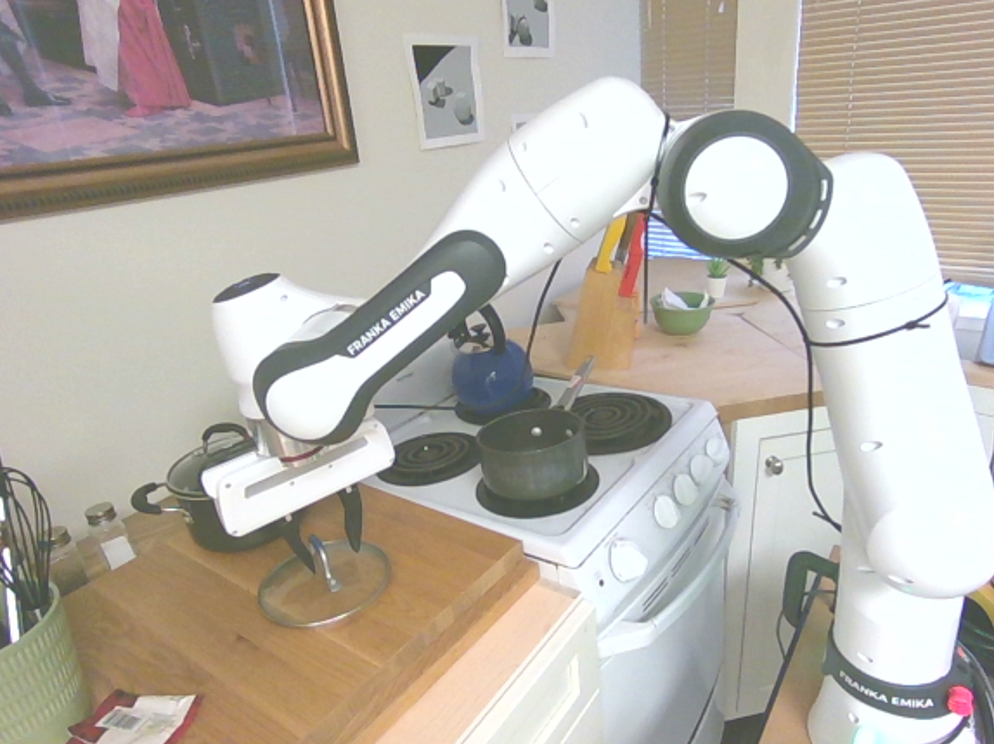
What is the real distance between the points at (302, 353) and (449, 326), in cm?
12.7
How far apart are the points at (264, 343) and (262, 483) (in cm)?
16.3
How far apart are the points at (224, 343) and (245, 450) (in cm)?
12.1
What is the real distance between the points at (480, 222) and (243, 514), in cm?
41.1
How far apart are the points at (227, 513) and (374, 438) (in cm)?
17.2
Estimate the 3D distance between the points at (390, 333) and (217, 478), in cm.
28.5
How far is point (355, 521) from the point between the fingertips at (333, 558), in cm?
5.5
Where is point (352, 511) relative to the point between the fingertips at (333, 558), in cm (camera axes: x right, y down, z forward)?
2.7, -5.9, -1.7
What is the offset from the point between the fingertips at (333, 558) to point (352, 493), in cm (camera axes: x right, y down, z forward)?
2.9, -8.1, -2.5
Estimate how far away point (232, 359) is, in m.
0.674
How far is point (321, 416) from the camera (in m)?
0.591
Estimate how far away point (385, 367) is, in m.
0.581
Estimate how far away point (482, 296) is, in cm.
56.6
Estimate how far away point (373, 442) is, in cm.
80.0
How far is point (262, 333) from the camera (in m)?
0.662
